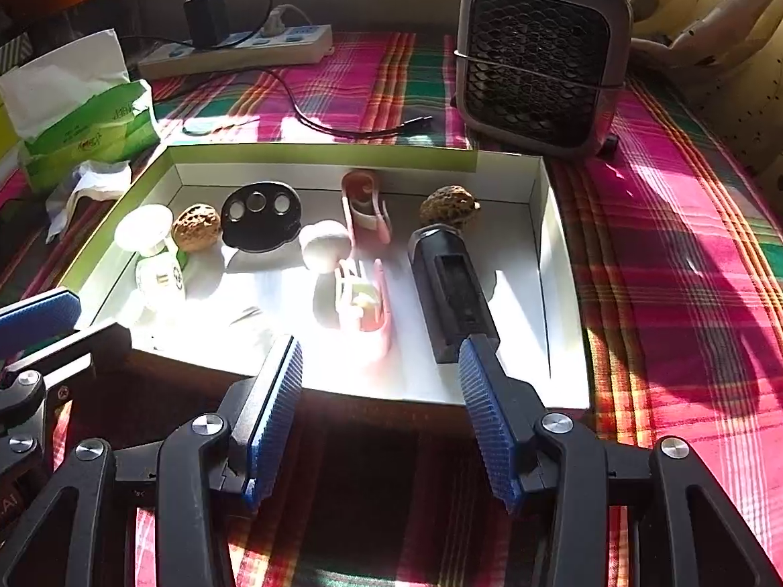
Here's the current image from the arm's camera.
Q: Going from the white lid at (143, 231) to the white ball at (326, 243), what are the camera-frame left/right, up/down and forward/back distances? Use metres.
A: 0.098 metres right / 0.006 metres down / 0.005 metres forward
Q: Is the white ball more than 0.01 metres wide?
A: yes
